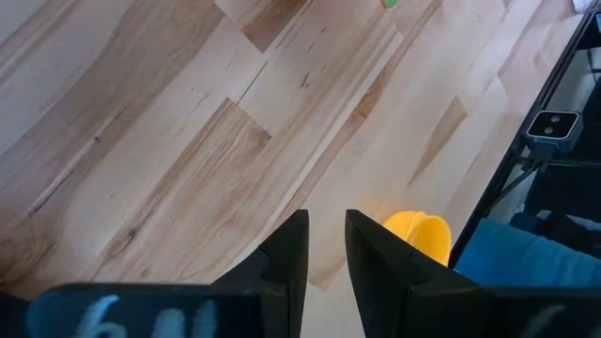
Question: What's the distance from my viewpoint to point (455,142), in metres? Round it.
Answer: Approx. 0.34 metres.

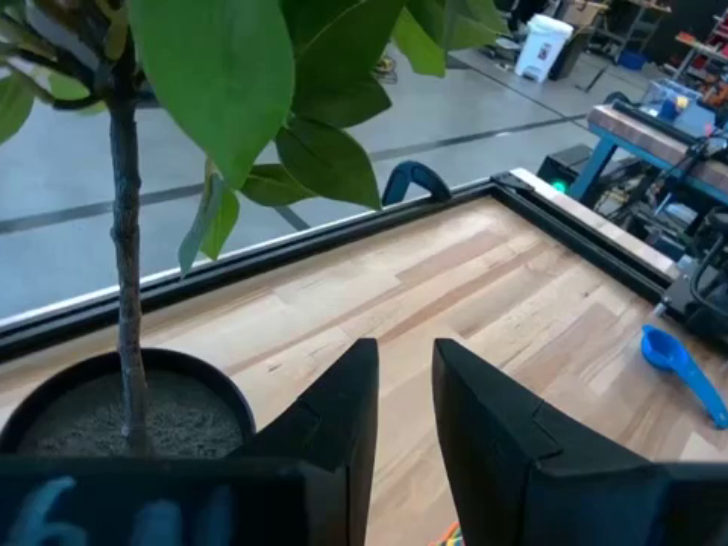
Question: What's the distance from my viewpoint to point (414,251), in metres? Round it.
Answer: Approx. 0.63 metres.

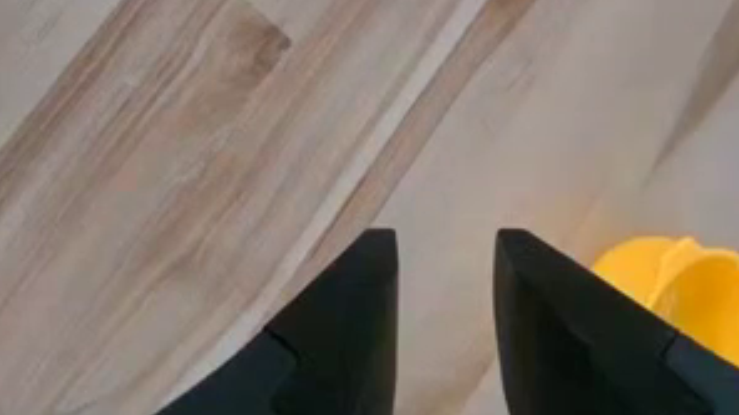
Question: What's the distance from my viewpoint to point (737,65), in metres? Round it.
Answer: Approx. 0.32 metres.

